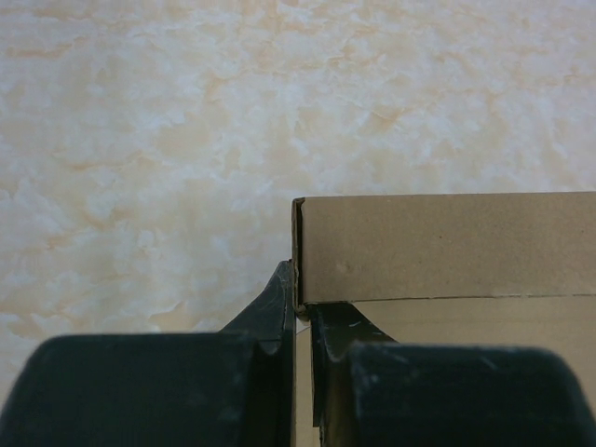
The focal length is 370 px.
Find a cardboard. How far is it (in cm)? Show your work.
Position in the image: (480, 246)
Endpoints: (443, 195), (446, 297)
Apparent size = √((446 − 443)² + (297 − 195)²) = 102 px
Actual size ≈ 2.8 cm
Distance = focal length × actual size / apparent size = 370 × 2.8 / 102 = 10.2 cm
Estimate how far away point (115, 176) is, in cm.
33.9
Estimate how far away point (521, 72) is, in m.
0.499
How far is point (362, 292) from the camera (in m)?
0.092
